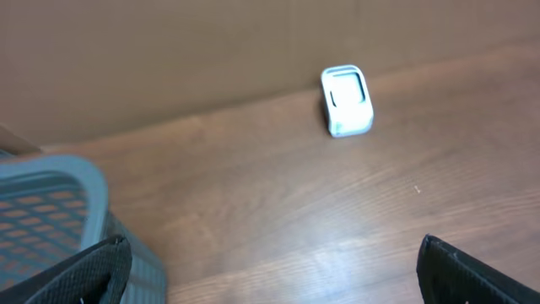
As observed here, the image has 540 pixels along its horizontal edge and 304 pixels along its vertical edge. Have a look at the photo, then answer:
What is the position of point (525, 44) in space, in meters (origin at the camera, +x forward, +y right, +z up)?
(0.723, 0.672, 0.288)

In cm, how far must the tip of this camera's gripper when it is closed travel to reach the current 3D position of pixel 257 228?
43.2

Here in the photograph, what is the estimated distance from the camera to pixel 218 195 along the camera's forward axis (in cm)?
55.6

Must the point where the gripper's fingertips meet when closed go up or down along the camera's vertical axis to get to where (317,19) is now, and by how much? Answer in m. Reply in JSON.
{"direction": "up", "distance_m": 0.302}

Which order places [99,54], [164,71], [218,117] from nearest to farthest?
1. [99,54]
2. [164,71]
3. [218,117]

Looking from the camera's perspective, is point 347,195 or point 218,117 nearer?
point 347,195

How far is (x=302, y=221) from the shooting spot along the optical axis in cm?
51.3

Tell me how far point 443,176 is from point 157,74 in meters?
0.623

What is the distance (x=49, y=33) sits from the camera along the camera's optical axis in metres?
0.466

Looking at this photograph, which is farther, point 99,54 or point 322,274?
point 99,54

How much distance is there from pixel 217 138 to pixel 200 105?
105mm

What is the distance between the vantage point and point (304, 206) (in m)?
0.528

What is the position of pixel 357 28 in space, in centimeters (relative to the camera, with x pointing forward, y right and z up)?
(58.8, 18.3, 26.8)

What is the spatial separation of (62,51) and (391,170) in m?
0.668

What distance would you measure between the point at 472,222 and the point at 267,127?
1.445 ft

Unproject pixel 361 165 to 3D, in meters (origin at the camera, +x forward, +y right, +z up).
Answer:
(0.567, 0.184, -0.028)

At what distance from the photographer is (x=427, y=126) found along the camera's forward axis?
1.992ft

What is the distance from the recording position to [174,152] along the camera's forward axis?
0.621 metres

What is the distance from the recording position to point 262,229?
0.511 metres

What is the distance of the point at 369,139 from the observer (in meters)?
0.599

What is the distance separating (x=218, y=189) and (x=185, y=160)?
0.357ft

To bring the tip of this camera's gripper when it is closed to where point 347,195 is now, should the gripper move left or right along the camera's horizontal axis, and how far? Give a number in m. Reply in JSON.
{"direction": "right", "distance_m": 0.146}

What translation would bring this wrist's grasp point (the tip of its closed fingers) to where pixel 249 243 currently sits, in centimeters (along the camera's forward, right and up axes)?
(40.3, -4.2, -13.2)

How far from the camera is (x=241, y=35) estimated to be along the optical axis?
54.6cm

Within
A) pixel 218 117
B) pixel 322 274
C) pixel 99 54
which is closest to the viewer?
pixel 322 274

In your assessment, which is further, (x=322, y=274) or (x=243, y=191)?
(x=243, y=191)

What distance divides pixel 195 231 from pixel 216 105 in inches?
12.38
